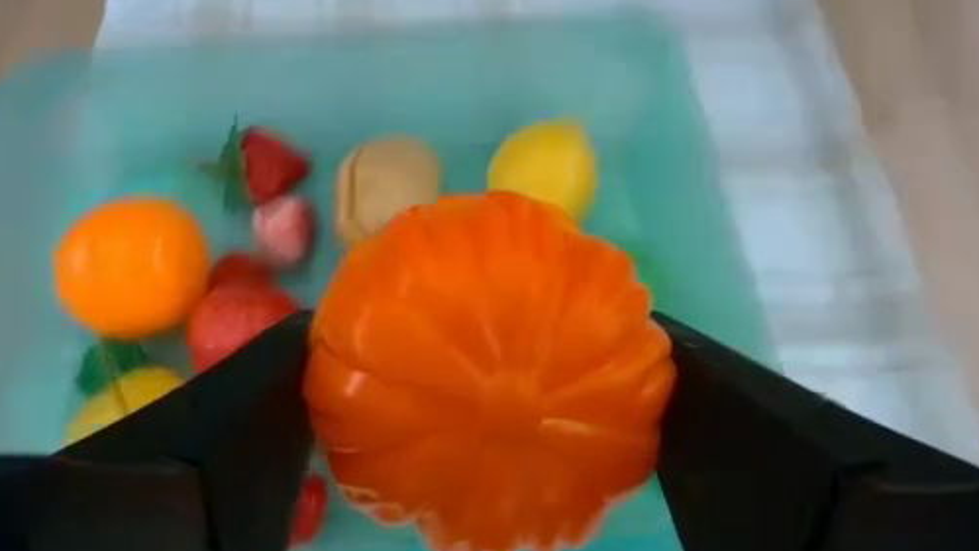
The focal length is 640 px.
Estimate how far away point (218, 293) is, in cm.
22.8
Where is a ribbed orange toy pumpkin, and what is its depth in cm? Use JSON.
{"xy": [485, 373], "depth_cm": 7.6}
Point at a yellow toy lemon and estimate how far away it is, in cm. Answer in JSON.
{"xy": [544, 169], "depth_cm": 24.5}
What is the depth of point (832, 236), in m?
0.269
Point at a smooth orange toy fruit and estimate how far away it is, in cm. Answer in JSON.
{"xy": [128, 263], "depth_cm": 22.3}
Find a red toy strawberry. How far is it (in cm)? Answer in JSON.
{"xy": [271, 167], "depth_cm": 26.5}
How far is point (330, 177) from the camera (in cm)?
28.8
